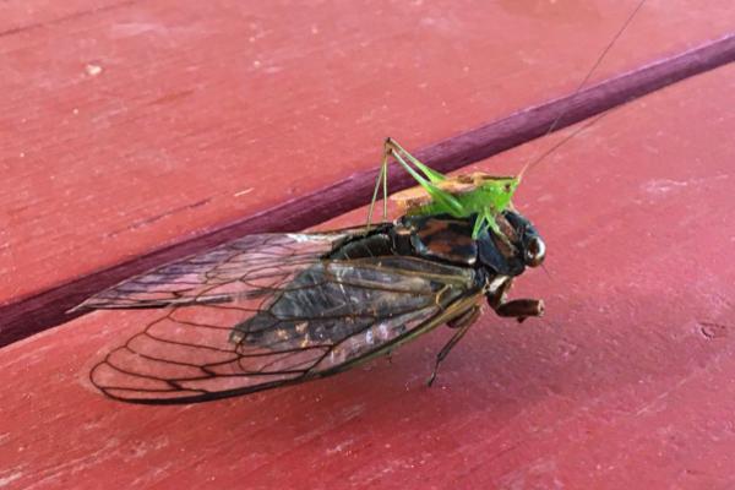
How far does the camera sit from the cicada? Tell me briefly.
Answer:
The depth of the cicada is 5.3 inches.
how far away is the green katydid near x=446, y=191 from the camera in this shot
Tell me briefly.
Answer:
Looking through the camera, the green katydid near x=446, y=191 is about 5.6 inches away.
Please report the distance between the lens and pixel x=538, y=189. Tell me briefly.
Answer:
Pixel x=538, y=189 has a depth from the camera of 6.2 inches.
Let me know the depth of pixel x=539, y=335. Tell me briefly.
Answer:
The distance between the lens and pixel x=539, y=335 is 5.4 inches.
